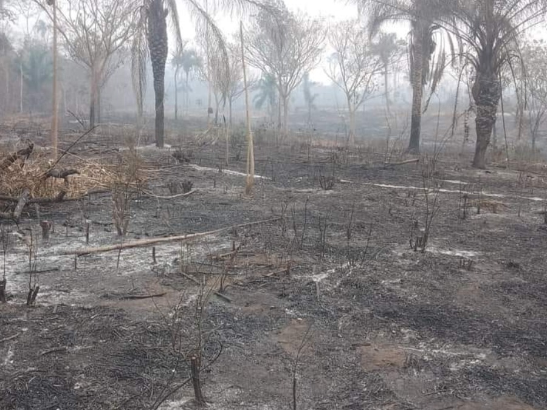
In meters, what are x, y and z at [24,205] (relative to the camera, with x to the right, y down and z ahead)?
(-3.10, 0.01, 6.46)

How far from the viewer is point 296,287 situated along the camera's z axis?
14.6ft

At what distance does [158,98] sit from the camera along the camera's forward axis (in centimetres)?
1567

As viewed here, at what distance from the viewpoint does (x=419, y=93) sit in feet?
60.6

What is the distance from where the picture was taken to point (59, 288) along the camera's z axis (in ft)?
13.5

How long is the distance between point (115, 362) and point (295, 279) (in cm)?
198

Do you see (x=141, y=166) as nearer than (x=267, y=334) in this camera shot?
No

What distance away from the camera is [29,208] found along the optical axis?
22.0ft

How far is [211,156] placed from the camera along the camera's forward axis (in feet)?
48.6

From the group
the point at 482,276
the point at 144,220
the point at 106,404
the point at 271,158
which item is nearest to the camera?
the point at 106,404

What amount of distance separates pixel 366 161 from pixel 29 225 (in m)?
9.76

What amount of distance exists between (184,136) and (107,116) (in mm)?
23310

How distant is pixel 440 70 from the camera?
40.6ft

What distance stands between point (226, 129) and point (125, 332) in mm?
7352

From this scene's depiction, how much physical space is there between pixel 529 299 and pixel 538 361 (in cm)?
118

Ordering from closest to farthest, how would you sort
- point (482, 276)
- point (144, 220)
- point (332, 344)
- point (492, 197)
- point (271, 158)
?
point (332, 344) < point (482, 276) < point (144, 220) < point (492, 197) < point (271, 158)

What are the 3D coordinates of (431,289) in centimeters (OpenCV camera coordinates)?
(131, 70, 455)

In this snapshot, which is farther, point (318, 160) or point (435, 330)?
point (318, 160)

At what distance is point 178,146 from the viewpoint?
15567mm

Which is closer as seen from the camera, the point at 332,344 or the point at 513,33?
the point at 332,344

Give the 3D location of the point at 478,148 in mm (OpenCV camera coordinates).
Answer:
(5366, -1484, 14427)

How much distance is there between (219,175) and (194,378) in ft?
27.8

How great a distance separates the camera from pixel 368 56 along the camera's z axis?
34285mm
